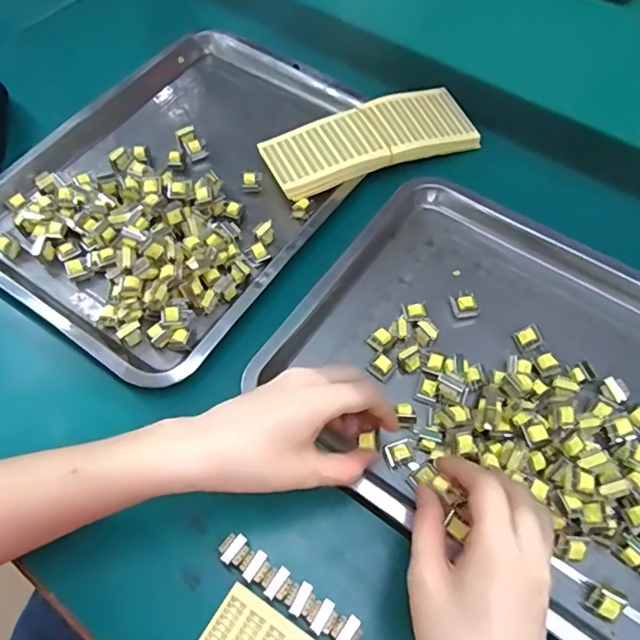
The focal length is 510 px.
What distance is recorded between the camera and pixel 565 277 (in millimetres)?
467

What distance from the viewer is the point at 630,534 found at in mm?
344

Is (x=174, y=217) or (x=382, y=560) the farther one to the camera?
(x=174, y=217)

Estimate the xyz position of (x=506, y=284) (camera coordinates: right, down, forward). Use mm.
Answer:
(167, -32, 467)

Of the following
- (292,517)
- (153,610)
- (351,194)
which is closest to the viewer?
(153,610)

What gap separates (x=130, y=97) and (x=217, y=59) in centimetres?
11.9

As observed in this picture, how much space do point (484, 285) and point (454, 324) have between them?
4.9 cm

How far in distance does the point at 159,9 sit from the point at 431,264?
551 millimetres

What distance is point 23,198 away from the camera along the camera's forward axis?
47.8 cm

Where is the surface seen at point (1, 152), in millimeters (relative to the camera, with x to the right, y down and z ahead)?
(-322, -169, 513)

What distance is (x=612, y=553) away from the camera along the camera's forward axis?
0.350m

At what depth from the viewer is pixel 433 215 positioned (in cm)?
49.4

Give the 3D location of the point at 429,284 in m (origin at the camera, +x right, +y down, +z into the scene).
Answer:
(0.099, -0.032, 0.467)

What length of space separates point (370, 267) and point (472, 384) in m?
0.138

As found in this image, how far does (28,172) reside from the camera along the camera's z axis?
492 millimetres

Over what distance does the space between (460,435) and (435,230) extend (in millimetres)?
210

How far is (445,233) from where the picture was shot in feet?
1.603

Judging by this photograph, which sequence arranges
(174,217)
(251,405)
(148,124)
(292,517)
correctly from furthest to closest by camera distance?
(148,124) → (174,217) → (292,517) → (251,405)

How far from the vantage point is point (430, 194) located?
0.496 m

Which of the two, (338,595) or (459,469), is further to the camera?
(338,595)

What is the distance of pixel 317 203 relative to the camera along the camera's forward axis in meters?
0.490

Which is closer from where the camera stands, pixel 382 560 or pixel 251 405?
pixel 251 405

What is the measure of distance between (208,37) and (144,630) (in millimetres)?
588
